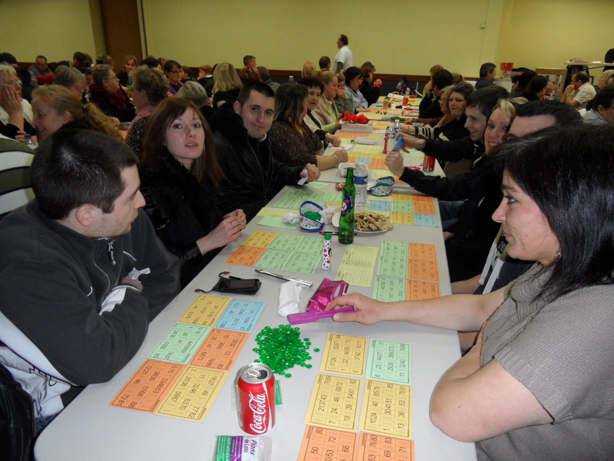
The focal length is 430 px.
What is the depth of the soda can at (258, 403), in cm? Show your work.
Endpoints: (255, 362), (256, 435)
Actual size ≈ 13.1 cm
Size in the image = √((256 − 255)² + (435 − 362)²) = 73 px
Distance from the camera = focal length × actual size / size in the image = 430 × 13.1 / 73 = 77.2 cm
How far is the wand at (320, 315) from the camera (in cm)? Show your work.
Endpoints: (288, 320), (353, 308)
Actual size ≈ 16.6 cm
Size in the image = √((353 − 288)² + (320 − 308)²) = 66 px
Distance from the camera = focal length × actual size / size in the image = 430 × 16.6 / 66 = 108.2 cm
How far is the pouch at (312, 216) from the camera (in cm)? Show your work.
Endpoints: (310, 200), (310, 232)
Actual size ≈ 12.4 cm
Size in the image = 232 − 200 = 32 px
Distance from the camera = focal length × actual size / size in the image = 430 × 12.4 / 32 = 166.6 cm
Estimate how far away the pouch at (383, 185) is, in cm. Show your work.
Endpoints: (369, 188), (393, 188)
Actual size ≈ 11.8 cm
Size in the image = 393 − 369 = 24 px
Distance from the camera = focal length × actual size / size in the image = 430 × 11.8 / 24 = 211.4 cm
